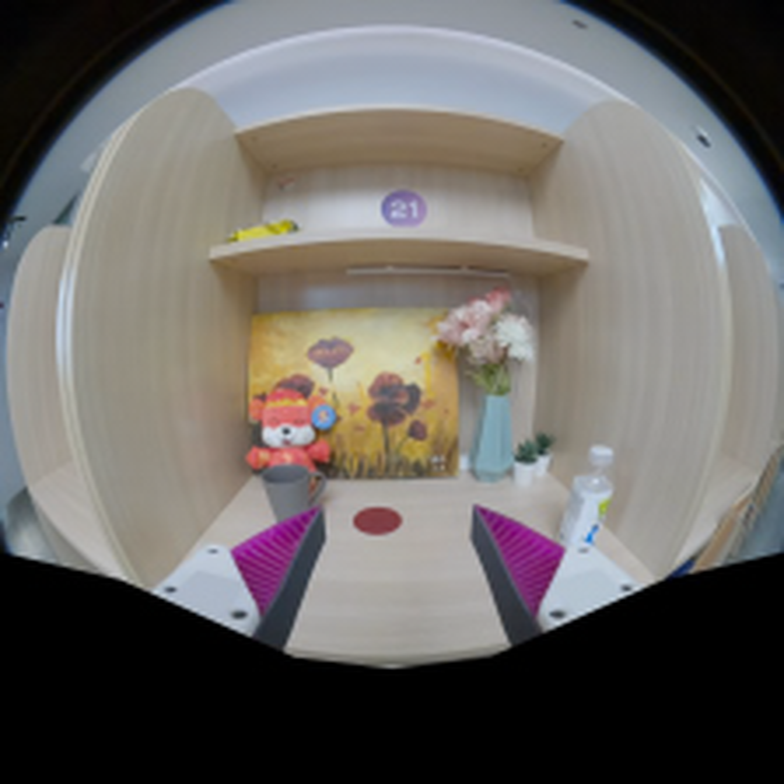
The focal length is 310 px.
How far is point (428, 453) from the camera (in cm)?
69.7
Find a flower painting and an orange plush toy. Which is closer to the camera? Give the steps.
Flower painting: at (390, 386), depth ≈ 69.9 cm
Orange plush toy: at (288, 421), depth ≈ 59.6 cm
Depths: 59.6 < 69.9
Closer: orange plush toy
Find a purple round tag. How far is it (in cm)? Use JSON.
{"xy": [400, 208], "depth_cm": 68.2}
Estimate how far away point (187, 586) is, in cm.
6.5
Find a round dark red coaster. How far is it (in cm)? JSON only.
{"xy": [372, 519], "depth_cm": 53.6}
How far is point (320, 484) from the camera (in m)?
0.577
